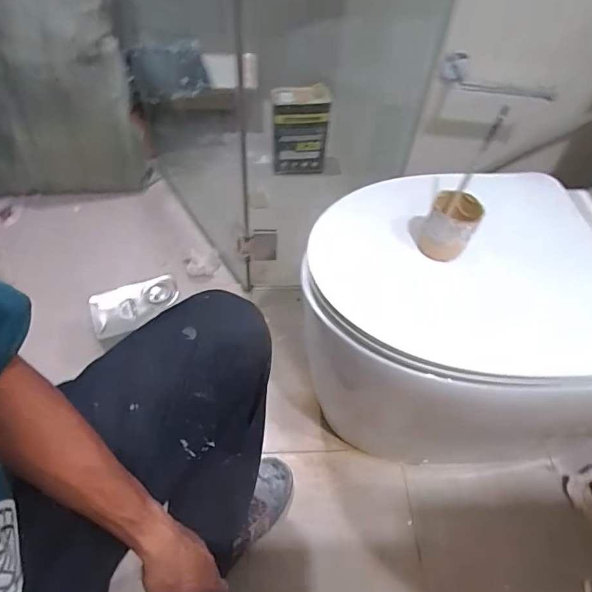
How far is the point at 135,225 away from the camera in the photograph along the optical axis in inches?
49.81

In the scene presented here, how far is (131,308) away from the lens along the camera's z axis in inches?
31.82

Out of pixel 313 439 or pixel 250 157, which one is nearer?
pixel 313 439

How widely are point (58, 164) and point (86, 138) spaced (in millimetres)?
137

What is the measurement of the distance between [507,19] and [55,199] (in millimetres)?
1276

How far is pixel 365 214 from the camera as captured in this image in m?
0.69

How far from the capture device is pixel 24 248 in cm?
129.7

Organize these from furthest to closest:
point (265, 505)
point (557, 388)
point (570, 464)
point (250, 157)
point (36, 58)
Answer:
point (250, 157) → point (36, 58) → point (570, 464) → point (265, 505) → point (557, 388)

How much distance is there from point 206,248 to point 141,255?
0.588 feet

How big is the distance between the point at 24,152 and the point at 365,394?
124.5cm

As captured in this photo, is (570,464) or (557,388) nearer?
(557,388)

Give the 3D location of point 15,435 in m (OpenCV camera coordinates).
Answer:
(-0.247, 0.123, 0.392)

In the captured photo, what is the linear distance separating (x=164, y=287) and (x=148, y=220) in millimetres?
503

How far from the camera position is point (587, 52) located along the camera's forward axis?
31.00 inches

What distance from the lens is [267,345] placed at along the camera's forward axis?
0.52 m

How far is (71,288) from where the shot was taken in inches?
48.58

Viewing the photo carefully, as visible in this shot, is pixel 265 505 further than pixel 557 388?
Yes

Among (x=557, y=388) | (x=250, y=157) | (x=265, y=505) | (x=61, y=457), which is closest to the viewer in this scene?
(x=61, y=457)

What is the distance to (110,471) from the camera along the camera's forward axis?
0.44 meters

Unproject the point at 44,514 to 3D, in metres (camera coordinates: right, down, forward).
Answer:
(-0.257, 0.223, 0.454)

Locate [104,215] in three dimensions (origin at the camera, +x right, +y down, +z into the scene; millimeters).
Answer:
(-569, -238, 1330)

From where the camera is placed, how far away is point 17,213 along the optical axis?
136.2 cm

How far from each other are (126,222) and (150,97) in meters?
0.49
